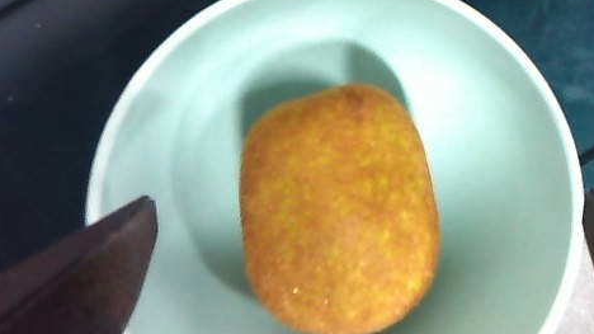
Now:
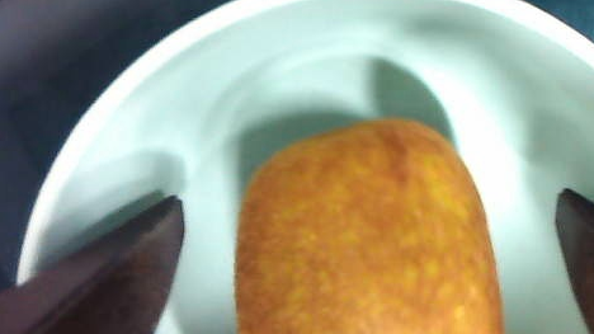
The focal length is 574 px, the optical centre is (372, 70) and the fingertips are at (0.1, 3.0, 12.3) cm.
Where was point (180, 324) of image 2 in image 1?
[195, 239]
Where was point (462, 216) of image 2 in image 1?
[404, 145]
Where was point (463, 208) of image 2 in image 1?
[405, 139]
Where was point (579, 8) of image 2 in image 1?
[517, 3]
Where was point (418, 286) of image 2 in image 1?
[373, 194]
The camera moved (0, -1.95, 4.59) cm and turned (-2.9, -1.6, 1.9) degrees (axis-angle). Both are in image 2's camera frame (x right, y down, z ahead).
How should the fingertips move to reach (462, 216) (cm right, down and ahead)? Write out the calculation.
In image 1: (404, 145)
Lens distortion: small
Without the rotation = (404, 145) rotated by (2.9, 1.6, -1.9) degrees = (422, 114)
Shift in y = 114 - 216 = -102 px
Pixels from centre = 114 - 70 = 44 px
Depth = (focal length * move down - pixels from centre * move ahead) / shift = (574 * (-1.95) - 44 * 4.59) / (-102) = (-1119.3 - 201.96) / (-102) = -1321.26 / (-102) = 13.0 cm
Right of the camera = (x - centre x) * depth / focal length = (462 - 372) * 13.0 / 574 = 2.0 cm
Down from the camera = (y - centre y) * depth / focal length = (216 - 70) * 13.0 / 574 = 3.3 cm
From the fingertips = (right, down, depth) - fingertips = (2.0, 3.3, 13.0) - (0.1, 3.0, 12.3) = (1.9, 0.3, 0.7) cm
Would closing now pinch that exact spot? yes
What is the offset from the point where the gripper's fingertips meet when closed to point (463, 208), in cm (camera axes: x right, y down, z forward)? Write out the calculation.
In image 1: (405, 139)
Lens distortion: small
Without the rotation = (405, 139) rotated by (2.9, 1.6, -1.9) degrees = (423, 108)
Shift in y = 108 - 208 = -100 px
Pixels from centre = 108 - 70 = 38 px
Depth = (focal length * move down - pixels from centre * move ahead) / shift = (574 * (-1.95) - 38 * 4.59) / (-100) = (-1119.3 - 174.42) / (-100) = -1293.72 / (-100) = 12.9 cm
Right of the camera = (x - centre x) * depth / focal length = (463 - 372) * 12.9 / 574 = 2.0 cm
Down from the camera = (y - centre y) * depth / focal length = (208 - 70) * 12.9 / 574 = 3.1 cm
From the fingertips = (right, down, depth) - fingertips = (2.0, 3.1, 12.9) - (0.1, 3.0, 12.3) = (1.9, 0.1, 0.6) cm
Would closing now pinch that exact spot? yes
